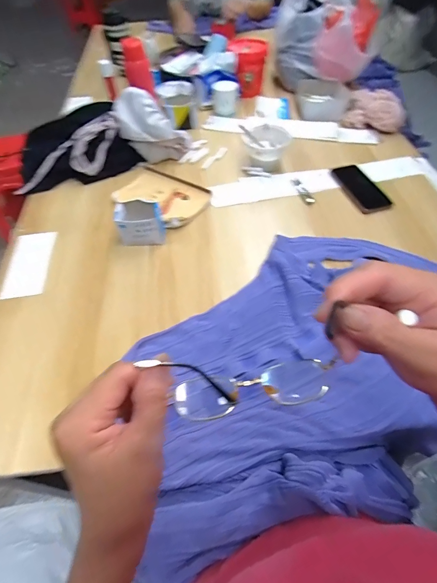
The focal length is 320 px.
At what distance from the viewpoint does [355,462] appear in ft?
1.531

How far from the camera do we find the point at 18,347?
541mm

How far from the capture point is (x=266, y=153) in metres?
0.793

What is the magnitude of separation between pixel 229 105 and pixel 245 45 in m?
0.309

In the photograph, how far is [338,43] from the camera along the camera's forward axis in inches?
41.70

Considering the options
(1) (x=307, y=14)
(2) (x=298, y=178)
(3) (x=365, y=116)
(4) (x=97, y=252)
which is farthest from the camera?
(1) (x=307, y=14)

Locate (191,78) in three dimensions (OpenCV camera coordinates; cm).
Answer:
(-8.8, -69.9, 106.0)

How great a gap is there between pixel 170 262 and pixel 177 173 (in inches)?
12.14

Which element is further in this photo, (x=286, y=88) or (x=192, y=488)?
(x=286, y=88)

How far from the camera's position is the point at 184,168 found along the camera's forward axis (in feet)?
2.786

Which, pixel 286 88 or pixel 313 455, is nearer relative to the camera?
pixel 313 455

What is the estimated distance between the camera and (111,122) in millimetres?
846

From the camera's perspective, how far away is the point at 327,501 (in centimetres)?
38.0

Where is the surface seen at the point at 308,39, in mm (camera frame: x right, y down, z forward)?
(283, -794, 1016)

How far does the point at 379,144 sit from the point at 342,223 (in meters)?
0.388

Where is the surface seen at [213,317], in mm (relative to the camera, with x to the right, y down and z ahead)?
(-8, 45, 559)

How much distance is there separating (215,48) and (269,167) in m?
0.666

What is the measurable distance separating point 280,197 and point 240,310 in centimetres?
33.9

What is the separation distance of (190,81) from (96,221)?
692 mm

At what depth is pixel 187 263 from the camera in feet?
2.153

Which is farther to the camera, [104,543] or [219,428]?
[219,428]

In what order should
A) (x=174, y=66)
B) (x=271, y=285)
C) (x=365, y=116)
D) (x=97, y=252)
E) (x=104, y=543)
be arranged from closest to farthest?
(x=104, y=543) → (x=271, y=285) → (x=97, y=252) → (x=365, y=116) → (x=174, y=66)

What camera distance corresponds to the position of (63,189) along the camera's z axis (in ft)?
2.723
